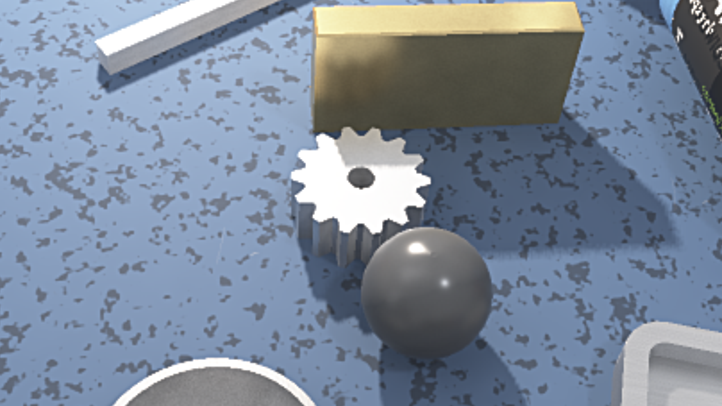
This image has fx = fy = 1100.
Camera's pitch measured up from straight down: 38°
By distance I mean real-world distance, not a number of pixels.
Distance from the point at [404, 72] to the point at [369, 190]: 0.047 m
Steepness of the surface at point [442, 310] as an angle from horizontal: 48°
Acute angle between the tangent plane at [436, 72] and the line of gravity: 0°
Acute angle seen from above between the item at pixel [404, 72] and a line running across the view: 6°
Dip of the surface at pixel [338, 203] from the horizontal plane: 0°
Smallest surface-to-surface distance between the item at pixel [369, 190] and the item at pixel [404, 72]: 0.015 m
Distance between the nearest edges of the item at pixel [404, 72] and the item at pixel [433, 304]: 0.064 m
